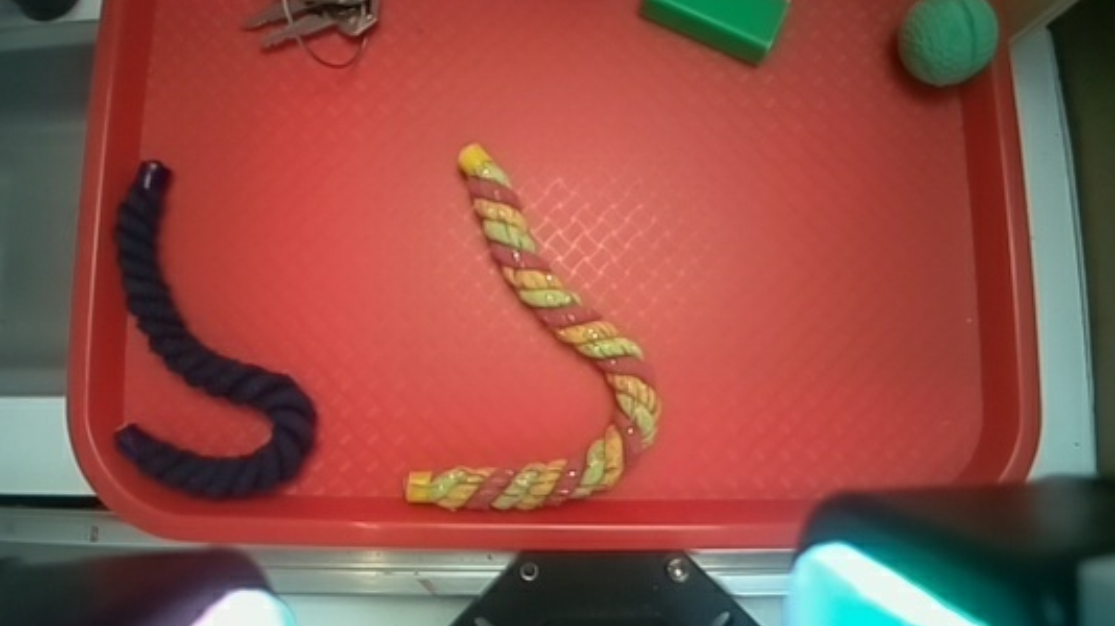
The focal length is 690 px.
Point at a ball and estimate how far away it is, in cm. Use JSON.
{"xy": [946, 34], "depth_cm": 29.0}
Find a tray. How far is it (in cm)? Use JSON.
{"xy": [539, 516], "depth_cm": 28.5}
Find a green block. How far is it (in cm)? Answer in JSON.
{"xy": [717, 3], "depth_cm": 30.4}
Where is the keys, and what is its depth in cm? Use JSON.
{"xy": [314, 3], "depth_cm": 30.6}
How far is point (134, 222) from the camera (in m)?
0.288
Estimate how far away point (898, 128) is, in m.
0.311
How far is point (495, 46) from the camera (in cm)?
31.0
